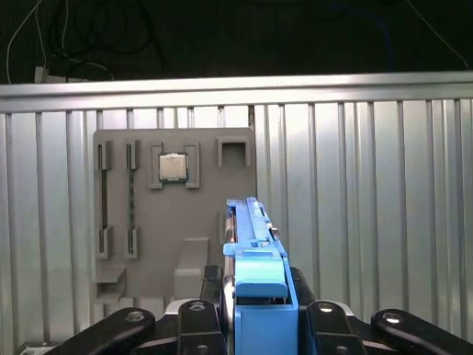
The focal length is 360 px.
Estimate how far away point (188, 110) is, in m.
0.480
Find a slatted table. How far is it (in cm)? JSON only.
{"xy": [394, 190], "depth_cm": 48.5}
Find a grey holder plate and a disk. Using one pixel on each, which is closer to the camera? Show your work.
Grey holder plate: pixel (147, 235), depth ≈ 46.7 cm
Disk: pixel (252, 235), depth ≈ 16.6 cm
Compare the depths: 16.6 < 46.7
Answer: disk
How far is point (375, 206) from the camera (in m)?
0.484
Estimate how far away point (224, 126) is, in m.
0.481
